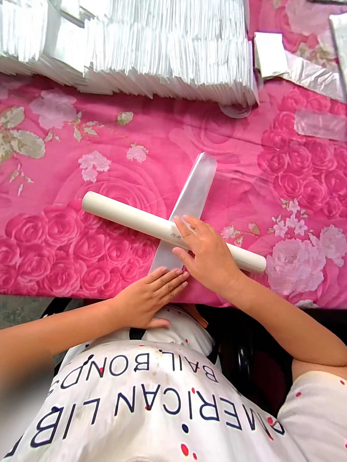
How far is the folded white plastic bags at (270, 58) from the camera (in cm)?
35.5
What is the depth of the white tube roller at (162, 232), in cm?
30.5
